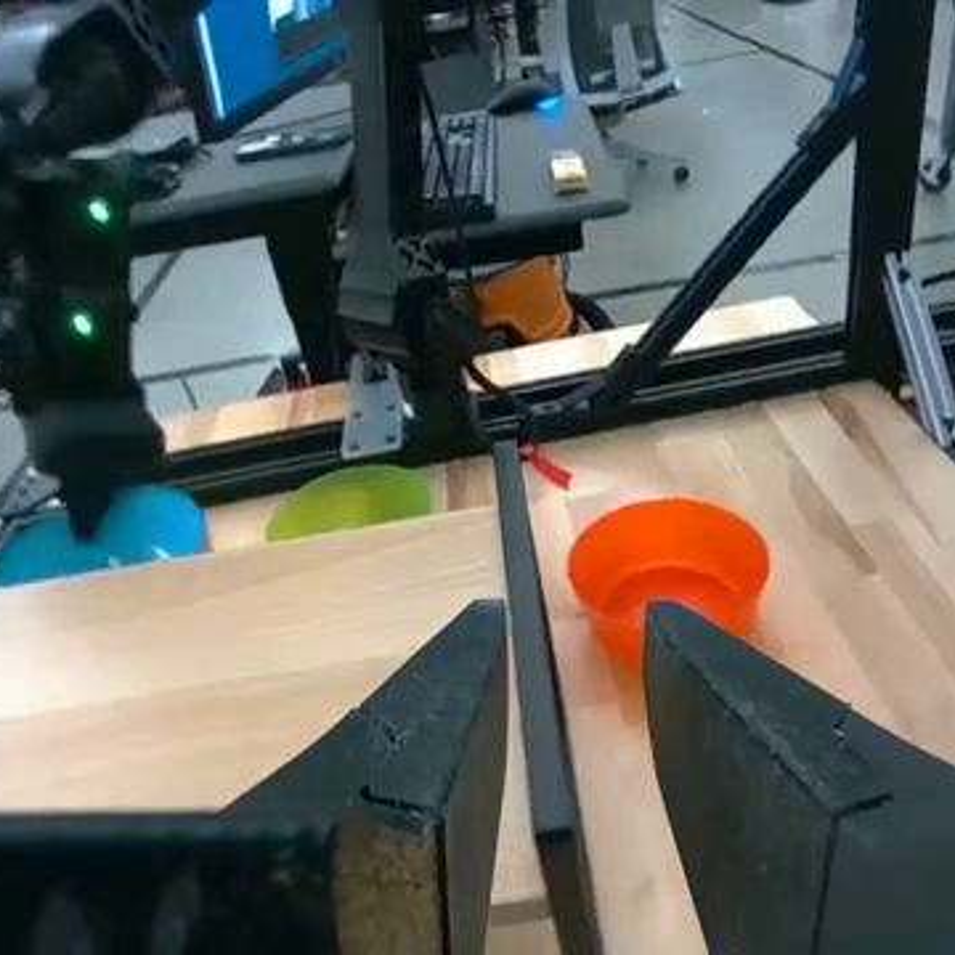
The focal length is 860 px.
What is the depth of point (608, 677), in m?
0.503
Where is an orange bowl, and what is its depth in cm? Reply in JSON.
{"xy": [669, 547], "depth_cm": 55.7}
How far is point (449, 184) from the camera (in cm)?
112.0
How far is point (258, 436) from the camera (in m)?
0.765
